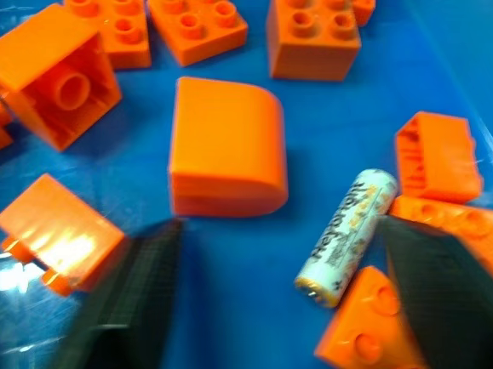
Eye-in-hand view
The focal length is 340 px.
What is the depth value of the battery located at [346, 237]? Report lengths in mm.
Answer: ~102 mm.
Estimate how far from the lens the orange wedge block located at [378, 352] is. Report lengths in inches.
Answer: ~3.6 in.
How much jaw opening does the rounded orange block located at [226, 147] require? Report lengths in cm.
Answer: ~3.3 cm.
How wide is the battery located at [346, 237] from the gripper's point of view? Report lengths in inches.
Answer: ~0.5 in.
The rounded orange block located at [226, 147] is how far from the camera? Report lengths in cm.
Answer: ~9.1 cm.
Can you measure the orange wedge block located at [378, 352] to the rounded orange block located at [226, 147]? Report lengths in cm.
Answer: ~6.9 cm.
